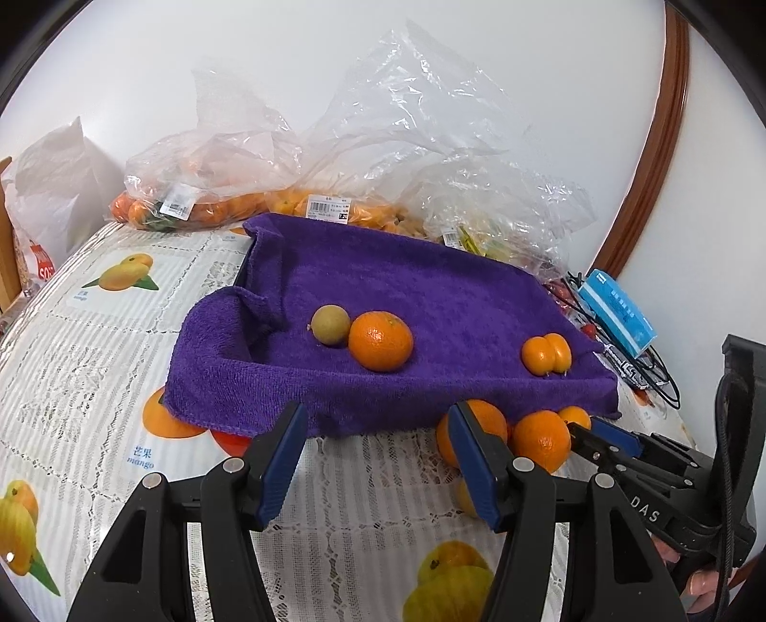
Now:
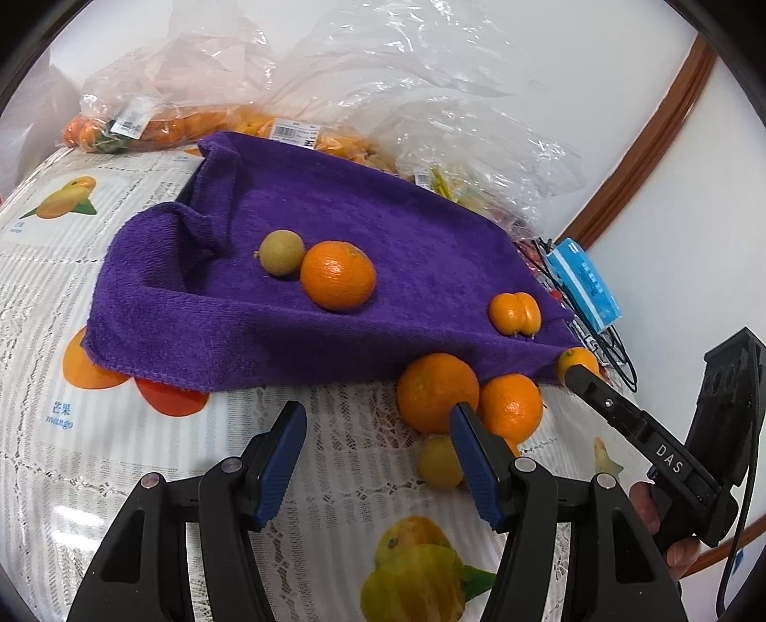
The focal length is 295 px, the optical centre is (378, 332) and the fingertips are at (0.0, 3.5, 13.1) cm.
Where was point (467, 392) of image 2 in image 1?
[497, 430]
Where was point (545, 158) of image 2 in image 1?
[553, 202]
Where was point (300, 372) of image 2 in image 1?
[353, 423]
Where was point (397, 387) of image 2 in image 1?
[436, 432]
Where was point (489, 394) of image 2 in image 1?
[519, 432]
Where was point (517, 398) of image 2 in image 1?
[544, 431]
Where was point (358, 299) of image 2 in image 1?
[398, 360]
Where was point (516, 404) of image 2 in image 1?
[544, 436]
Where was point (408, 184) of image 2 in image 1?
[437, 246]
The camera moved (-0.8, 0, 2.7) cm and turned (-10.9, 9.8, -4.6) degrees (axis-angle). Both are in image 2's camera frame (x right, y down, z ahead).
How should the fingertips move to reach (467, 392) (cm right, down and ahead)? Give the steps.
Same point in image 1: (497, 430)
Lens distortion: too large to triangulate
Estimated depth ≈ 13.1 cm
Right of the camera ≈ 4.2 cm
Down from the camera ≈ 2.8 cm
From the fingertips = (right, down, depth) - fingertips = (4.2, 2.8, 13.1) - (0.0, 3.5, 13.1) = (4.2, -0.7, 0.0) cm
If I closed now, would that point be between the fingertips? maybe
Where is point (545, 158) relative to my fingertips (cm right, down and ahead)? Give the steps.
Same point in image 1: (553, 202)
Lens distortion: too large to triangulate
Estimated depth ≈ 19.2 cm
Right of the camera ≈ 14.4 cm
Down from the camera ≈ -15.1 cm
From the fingertips = (right, down, depth) - fingertips = (14.4, -15.1, 19.2) - (0.0, 3.5, 13.1) = (14.4, -18.6, 6.1) cm
If I closed now, would that point be between the fingertips? no
